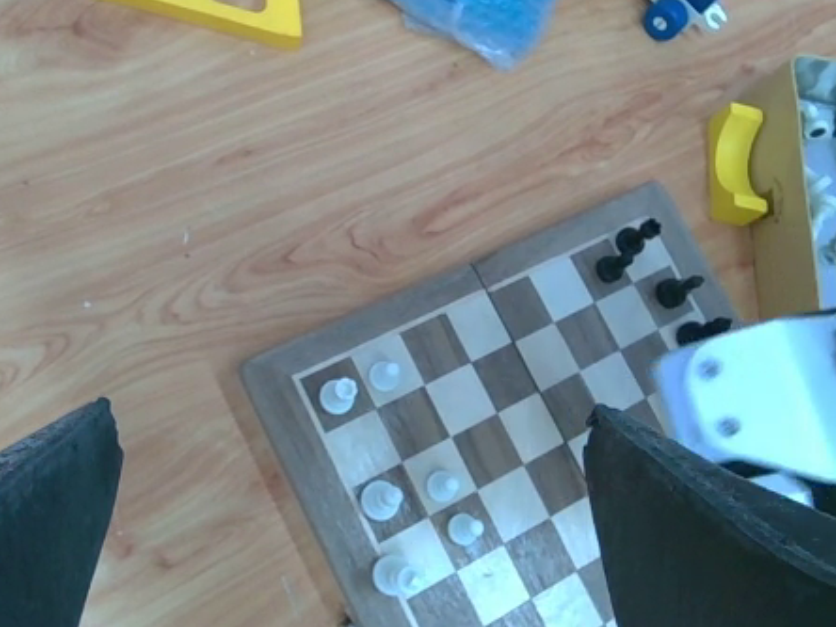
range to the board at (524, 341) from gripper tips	12.5 inches
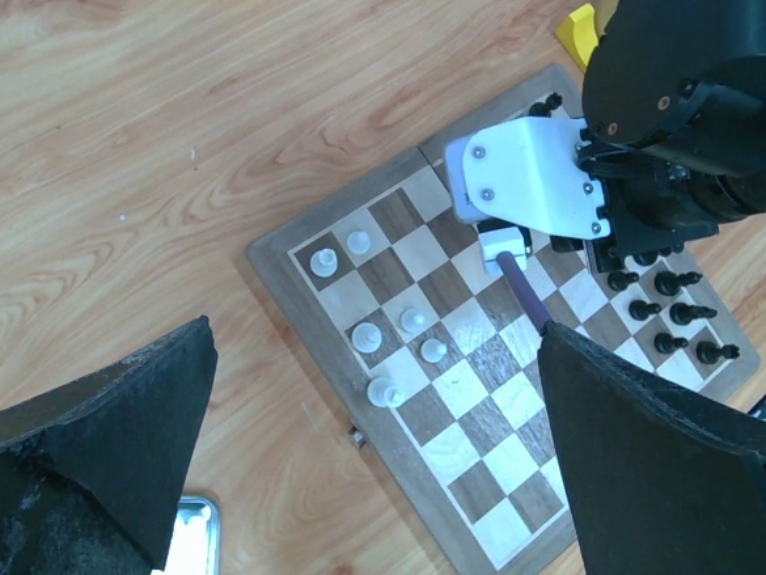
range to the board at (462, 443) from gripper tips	10.1 inches
